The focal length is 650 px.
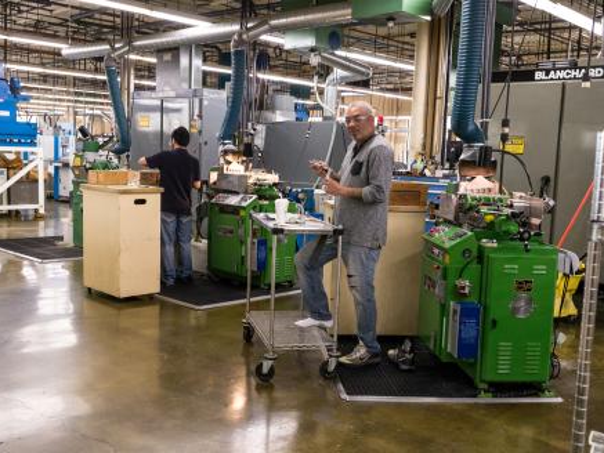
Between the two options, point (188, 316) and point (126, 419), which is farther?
point (188, 316)

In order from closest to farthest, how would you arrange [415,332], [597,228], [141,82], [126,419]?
[597,228], [126,419], [415,332], [141,82]

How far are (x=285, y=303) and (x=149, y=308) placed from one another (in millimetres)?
1142

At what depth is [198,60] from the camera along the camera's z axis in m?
9.93

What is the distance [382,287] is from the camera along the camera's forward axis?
14.4ft

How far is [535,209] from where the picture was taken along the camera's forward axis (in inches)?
138

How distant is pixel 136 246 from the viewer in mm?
5310

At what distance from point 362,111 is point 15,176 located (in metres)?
8.45

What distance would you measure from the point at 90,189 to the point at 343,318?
249 cm

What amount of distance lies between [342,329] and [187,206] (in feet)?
7.11

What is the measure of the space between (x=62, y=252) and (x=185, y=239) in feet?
7.82

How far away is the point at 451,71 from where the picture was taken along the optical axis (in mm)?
7488

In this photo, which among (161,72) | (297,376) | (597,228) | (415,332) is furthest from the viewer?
(161,72)

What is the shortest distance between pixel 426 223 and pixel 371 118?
95cm

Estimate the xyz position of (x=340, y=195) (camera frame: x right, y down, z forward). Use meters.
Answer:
(0.22, -0.18, 3.70)

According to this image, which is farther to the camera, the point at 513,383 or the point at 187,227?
the point at 187,227

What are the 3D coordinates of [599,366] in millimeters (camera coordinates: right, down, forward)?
(1933, 913, 4236)

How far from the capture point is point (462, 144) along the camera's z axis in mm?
4856

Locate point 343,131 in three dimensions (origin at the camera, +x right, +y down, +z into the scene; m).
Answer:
(0.46, -1.06, 7.31)

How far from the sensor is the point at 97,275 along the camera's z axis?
5493mm

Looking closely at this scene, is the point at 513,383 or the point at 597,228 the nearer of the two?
the point at 597,228

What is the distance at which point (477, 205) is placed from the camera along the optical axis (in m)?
3.60

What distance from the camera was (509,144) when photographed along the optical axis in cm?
603
